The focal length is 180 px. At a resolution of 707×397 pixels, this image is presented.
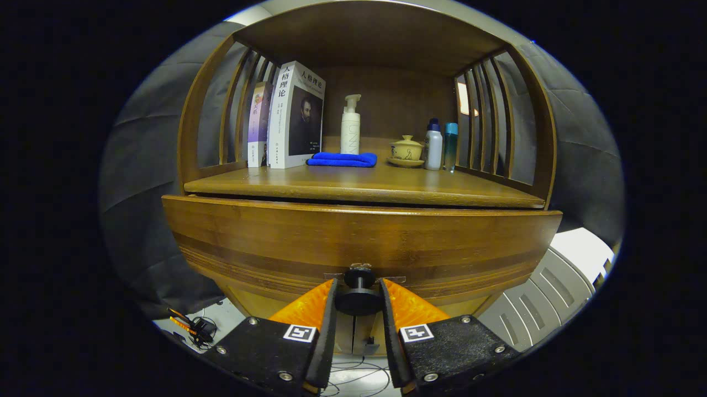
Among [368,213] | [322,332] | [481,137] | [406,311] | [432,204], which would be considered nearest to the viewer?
[322,332]

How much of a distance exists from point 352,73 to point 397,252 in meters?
0.566

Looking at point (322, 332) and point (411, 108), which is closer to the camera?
point (322, 332)

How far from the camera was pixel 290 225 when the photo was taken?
0.130 m

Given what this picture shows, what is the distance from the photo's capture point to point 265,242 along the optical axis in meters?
0.138

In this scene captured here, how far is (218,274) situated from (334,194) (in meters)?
0.200

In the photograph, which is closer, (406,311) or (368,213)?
(406,311)

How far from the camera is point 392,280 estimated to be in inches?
5.69

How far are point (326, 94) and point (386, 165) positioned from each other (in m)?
0.317

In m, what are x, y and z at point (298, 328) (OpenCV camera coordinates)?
(-0.028, 0.066, 0.061)

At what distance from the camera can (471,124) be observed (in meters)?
0.345

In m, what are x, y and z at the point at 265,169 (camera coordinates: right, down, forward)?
(-0.166, -0.075, 0.289)

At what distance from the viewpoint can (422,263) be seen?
0.138m

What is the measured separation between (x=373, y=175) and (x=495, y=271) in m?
0.209

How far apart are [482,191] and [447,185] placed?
47mm

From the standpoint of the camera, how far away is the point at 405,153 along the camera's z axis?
367mm

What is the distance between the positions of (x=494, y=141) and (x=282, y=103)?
41.9 centimetres

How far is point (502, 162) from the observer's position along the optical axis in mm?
255

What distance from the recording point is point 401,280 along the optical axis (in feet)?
0.476

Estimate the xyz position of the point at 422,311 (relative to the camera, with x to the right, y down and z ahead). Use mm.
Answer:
(37, 70, 82)

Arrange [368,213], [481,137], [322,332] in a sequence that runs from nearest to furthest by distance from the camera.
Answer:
1. [322,332]
2. [368,213]
3. [481,137]

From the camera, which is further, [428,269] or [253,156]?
[253,156]

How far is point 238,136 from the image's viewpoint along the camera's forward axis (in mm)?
288
